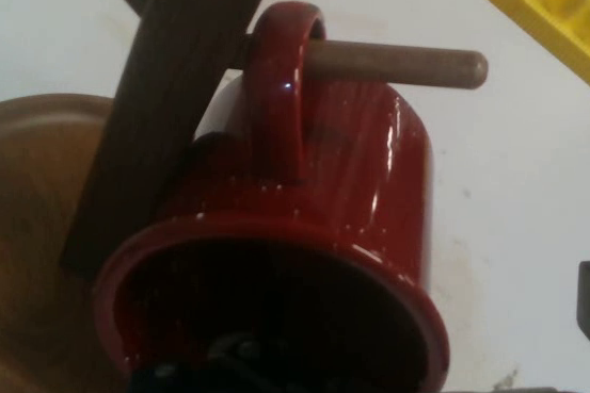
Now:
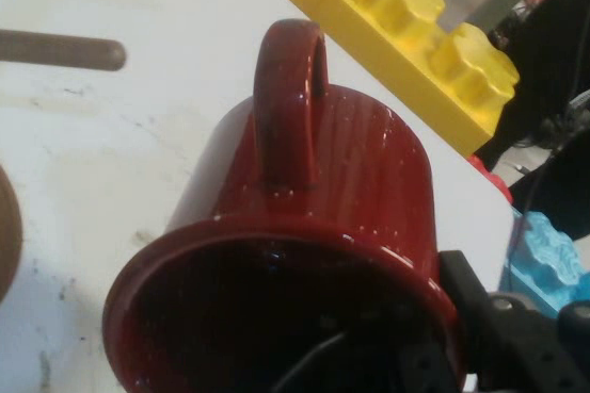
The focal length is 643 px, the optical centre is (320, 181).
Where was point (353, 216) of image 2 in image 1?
moved
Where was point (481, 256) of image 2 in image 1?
out of view
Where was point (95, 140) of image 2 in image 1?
hidden
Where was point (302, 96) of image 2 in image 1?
moved
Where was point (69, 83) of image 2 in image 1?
hidden
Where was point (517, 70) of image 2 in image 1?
out of view
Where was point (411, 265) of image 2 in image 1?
moved
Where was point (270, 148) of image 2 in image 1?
moved
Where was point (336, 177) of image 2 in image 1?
moved
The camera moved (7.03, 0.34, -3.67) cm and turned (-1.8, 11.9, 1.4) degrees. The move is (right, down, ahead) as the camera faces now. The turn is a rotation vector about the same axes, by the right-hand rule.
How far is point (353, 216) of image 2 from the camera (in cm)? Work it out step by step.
Same point in image 1: it moved, so can't triangulate
Depth by eye ~ 13.5 cm
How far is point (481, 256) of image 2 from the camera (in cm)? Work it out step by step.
Same point in image 1: out of view, so can't triangulate
Depth by eye ~ 55.7 cm
